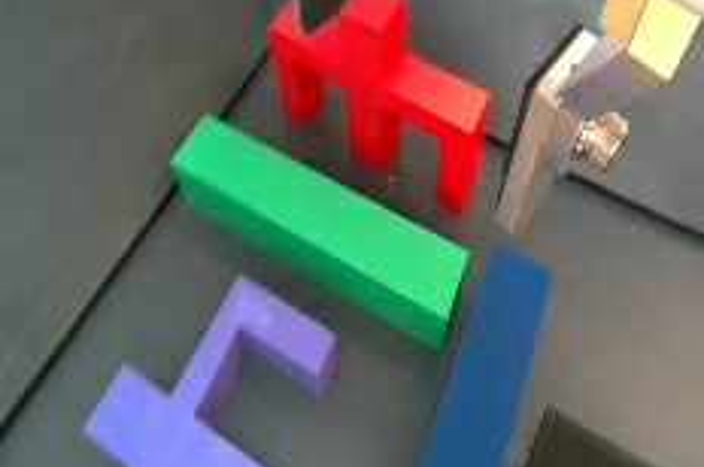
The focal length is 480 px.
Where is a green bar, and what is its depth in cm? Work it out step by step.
Position in the image: (392, 268)
Edges: (176, 155), (452, 300)
Size in the image = sqrt((452 - 176)^2 + (300 - 155)^2) = 312 px
Real size: about 19.7 cm
Depth = focal length * real size / size in the image = 480 * 19.7 / 312 = 30.3 cm
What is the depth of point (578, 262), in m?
0.323
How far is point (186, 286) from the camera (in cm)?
31.8
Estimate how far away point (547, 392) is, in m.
0.283
